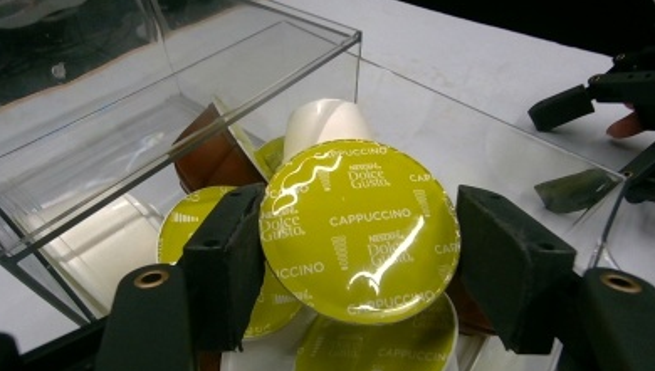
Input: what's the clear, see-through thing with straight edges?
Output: it's a transparent plastic box.
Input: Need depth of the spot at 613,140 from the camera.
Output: 39.6 cm
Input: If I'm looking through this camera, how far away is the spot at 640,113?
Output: 34.3 cm
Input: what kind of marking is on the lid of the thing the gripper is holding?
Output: repeated white printed lettering
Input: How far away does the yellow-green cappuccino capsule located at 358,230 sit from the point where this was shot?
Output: 9.2 cm
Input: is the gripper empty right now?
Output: no, it's holding something between its jaws.
